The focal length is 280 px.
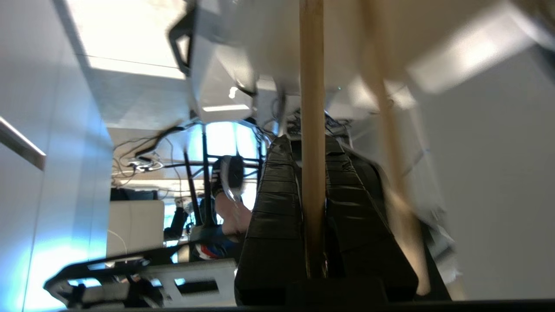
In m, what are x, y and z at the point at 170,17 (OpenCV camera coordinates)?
(-0.287, -0.384, 0.757)

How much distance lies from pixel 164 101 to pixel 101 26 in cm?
40.0

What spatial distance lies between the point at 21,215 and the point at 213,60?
447 mm

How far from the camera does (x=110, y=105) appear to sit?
112.2 cm

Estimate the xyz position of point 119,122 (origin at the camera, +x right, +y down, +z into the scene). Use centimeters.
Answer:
(-70.3, -16.5, 125.8)

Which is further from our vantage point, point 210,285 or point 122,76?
point 122,76

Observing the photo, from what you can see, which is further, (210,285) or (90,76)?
(90,76)

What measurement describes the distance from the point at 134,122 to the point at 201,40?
86.2cm

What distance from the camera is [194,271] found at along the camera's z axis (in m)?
0.36

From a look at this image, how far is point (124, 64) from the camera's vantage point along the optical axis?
904 mm

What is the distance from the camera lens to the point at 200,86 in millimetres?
673

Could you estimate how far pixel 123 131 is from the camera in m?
1.34

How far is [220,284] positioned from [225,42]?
423 millimetres

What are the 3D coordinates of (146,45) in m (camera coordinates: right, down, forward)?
(-0.389, -0.341, 0.839)

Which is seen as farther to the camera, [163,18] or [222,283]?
[163,18]

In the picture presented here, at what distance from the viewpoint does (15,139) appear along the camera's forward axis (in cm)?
47.4

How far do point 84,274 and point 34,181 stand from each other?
0.33m

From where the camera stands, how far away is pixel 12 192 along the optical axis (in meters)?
0.46

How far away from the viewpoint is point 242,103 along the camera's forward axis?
77.8 cm

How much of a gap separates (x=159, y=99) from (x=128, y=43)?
31.1 centimetres

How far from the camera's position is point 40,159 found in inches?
22.54
